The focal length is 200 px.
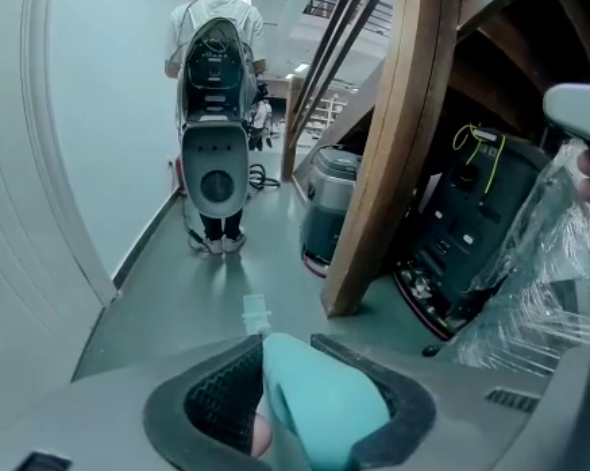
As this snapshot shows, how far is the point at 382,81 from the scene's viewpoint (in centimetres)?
56.8

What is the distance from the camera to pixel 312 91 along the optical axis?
5.093 ft

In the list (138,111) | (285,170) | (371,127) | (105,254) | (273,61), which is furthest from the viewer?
(273,61)

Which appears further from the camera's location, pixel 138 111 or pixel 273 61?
pixel 273 61

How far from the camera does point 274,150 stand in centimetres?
380.7

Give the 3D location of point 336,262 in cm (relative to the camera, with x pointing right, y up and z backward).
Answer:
(20.2, -13.0, -96.8)

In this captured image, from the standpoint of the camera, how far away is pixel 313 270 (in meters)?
1.336

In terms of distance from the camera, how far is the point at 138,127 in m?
1.085

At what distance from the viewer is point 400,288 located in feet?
4.138

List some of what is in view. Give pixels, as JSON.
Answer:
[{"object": "teal grip", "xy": [319, 414]}]

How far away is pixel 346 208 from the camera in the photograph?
105.7 centimetres

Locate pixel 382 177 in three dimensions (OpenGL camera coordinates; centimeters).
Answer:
(28.8, 19.0, -62.9)

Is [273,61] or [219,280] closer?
[219,280]

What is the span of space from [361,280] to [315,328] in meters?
0.358

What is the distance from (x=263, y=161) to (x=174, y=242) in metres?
2.216

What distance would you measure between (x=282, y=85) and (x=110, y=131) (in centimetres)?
421.7

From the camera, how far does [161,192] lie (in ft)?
5.291

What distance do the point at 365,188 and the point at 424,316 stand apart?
89.1 cm
